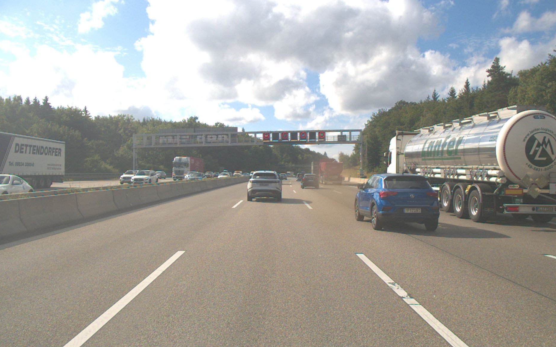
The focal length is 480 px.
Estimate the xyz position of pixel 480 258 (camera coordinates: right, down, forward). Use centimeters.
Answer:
(375, 151, 895)

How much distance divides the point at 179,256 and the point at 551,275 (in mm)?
6228

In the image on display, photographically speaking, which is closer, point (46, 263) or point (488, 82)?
point (46, 263)

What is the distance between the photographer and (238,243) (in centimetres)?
1069

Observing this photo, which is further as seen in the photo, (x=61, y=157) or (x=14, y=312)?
(x=61, y=157)

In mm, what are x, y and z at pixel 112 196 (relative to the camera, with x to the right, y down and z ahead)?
(-6375, 840, 18563)

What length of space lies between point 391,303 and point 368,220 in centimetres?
918

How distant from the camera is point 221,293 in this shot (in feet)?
20.6

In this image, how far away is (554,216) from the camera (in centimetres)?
1553

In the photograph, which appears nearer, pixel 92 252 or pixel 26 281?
pixel 26 281

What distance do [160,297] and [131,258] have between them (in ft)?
9.68

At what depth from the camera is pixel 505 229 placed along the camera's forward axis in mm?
13767

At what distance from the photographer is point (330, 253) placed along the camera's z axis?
937cm

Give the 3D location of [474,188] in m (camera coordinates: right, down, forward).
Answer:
(6.73, 0.49, 16.52)

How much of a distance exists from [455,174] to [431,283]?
1260 centimetres

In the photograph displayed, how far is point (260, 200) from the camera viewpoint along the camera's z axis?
89.8 feet

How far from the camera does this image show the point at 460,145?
18.0 metres

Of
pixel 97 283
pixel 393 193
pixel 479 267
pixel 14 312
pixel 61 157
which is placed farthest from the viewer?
pixel 61 157

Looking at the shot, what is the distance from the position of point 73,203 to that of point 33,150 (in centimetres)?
2673

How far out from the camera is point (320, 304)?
224 inches

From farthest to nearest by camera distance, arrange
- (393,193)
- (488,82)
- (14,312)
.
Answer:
(488,82) → (393,193) → (14,312)

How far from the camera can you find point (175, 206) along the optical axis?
22.2 m

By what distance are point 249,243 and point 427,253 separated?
12.2ft
